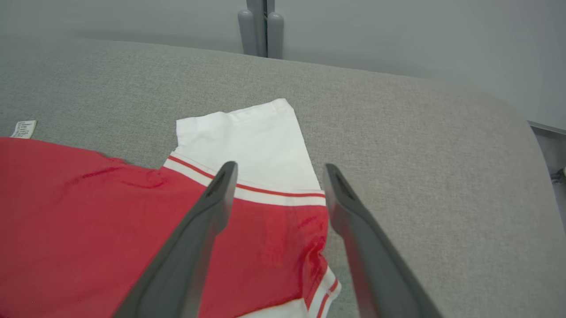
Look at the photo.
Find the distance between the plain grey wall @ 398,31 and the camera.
roughly 46.9 centimeters

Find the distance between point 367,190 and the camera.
roughly 22.3 centimeters

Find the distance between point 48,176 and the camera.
roughly 21.5 centimeters

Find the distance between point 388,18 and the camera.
roughly 44.7 centimeters

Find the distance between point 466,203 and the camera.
roughly 22.5 centimeters

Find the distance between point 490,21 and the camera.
roughly 40.7 centimeters

